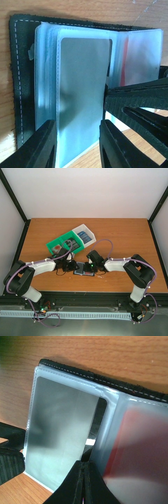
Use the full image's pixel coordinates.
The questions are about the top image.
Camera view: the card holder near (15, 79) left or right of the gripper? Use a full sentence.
Measured against the claw, the card holder near (15, 79) lies left.
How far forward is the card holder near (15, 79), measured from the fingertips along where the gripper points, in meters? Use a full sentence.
The fingertips would come level with the card holder near (15, 79) after a forward move of 0.009 m.
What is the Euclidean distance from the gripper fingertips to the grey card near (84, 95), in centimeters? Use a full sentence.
Distance from the claw tips to the grey card near (84, 95) is estimated at 2.4 cm.
